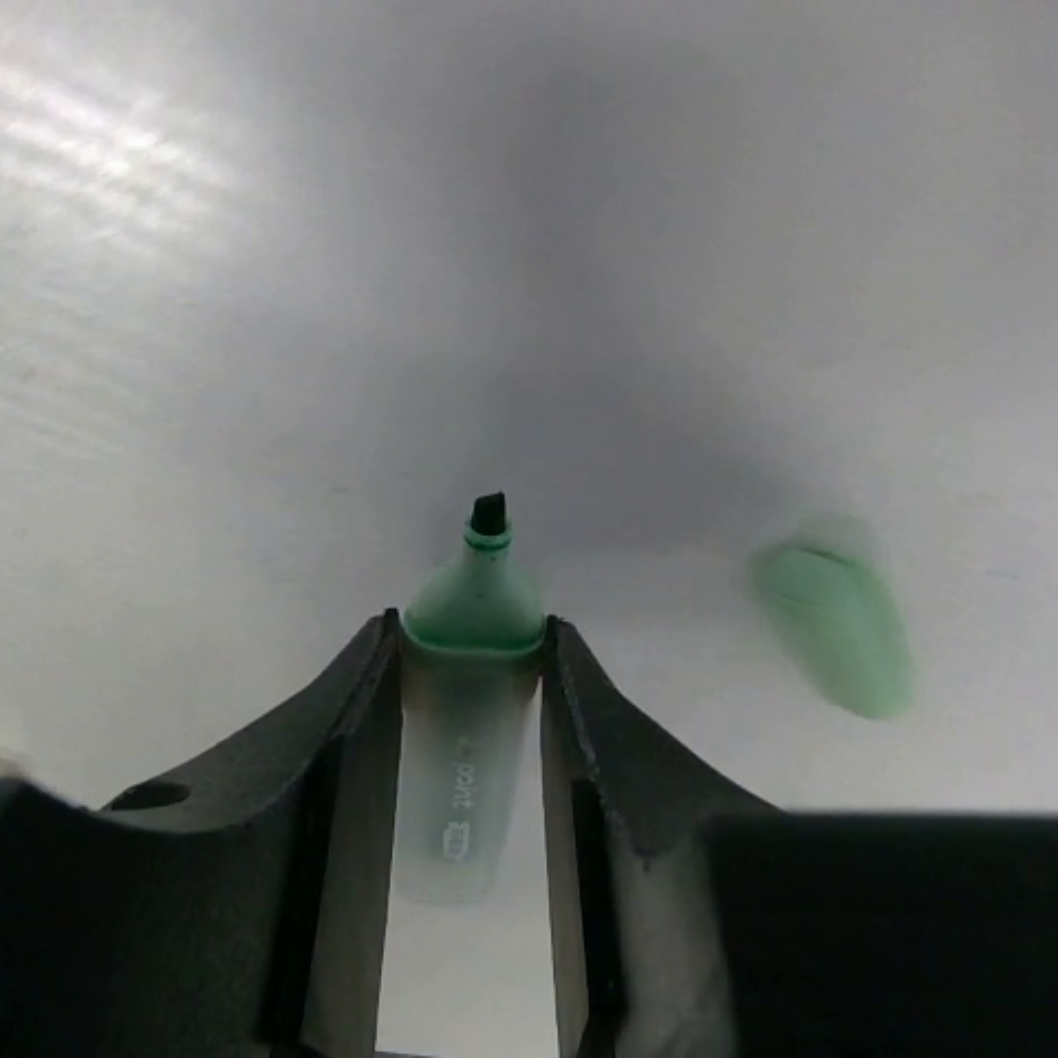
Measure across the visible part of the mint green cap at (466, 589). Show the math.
True size ≈ 2.0 cm
Opposite edges: (403, 611), (520, 571)
Size in pixels = sqrt((520 - 403)^2 + (611 - 571)^2) = 124 px
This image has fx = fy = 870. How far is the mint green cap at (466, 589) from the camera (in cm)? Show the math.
Distance from the camera = focal length * true size / size in pixels = 870 * 2.0 / 124 = 14.0 cm
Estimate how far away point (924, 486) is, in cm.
17.9
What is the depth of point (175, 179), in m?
0.127
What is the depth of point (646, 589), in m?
0.185
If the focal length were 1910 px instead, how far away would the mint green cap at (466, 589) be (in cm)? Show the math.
Distance from the camera = focal length * true size / size in pixels = 1910 * 2.0 / 124 = 30.8 cm
